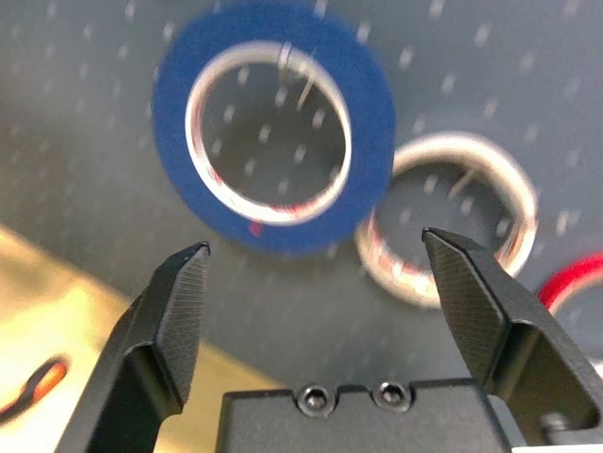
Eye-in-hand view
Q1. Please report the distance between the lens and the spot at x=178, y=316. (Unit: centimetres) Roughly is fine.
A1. 9

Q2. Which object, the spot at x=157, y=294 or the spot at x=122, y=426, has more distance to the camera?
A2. spot at x=157, y=294

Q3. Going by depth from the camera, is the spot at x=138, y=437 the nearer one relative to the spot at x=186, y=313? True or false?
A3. true

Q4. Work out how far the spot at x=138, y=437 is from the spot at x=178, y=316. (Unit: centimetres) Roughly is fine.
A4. 3

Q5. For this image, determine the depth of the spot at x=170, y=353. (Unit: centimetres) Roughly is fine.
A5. 8

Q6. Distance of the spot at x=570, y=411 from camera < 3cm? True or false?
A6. false

